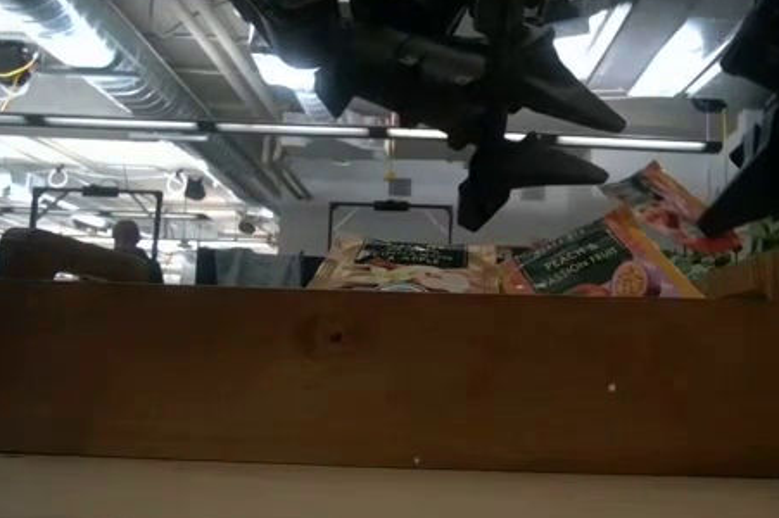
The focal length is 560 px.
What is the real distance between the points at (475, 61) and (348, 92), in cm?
11.0
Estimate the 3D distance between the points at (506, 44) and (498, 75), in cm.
2.4
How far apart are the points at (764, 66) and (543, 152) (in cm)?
14.2
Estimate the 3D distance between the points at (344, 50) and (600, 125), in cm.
18.7
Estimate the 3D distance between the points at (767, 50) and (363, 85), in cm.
25.6
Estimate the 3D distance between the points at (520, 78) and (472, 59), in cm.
5.4
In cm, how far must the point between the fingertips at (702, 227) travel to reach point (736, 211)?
2.1
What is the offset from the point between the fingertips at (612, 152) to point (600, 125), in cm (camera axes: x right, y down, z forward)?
-1.2, -1.3, -1.5
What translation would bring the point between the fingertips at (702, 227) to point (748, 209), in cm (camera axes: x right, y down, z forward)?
2.0, -0.9, -1.5
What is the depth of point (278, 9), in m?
0.385
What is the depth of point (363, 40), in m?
0.390
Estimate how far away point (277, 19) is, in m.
0.383
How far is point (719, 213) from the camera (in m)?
0.337
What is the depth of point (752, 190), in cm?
32.8
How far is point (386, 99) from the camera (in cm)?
39.7
